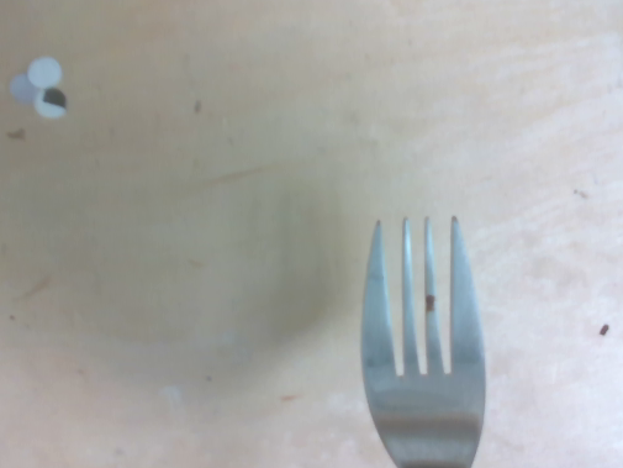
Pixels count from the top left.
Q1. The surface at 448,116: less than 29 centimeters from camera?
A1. Yes

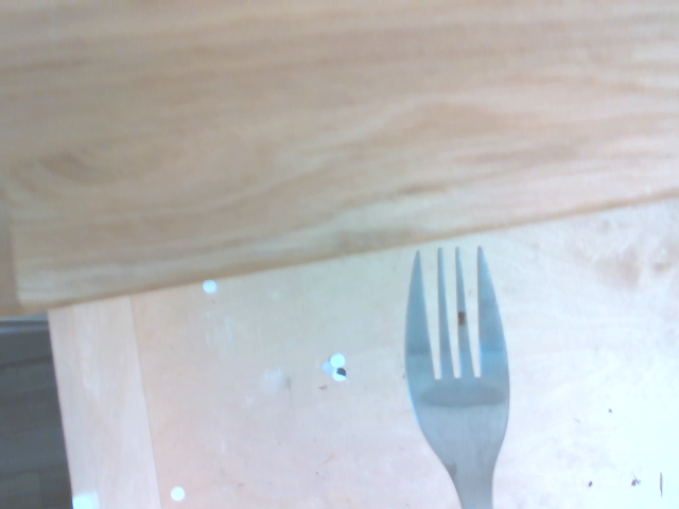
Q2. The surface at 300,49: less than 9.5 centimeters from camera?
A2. No

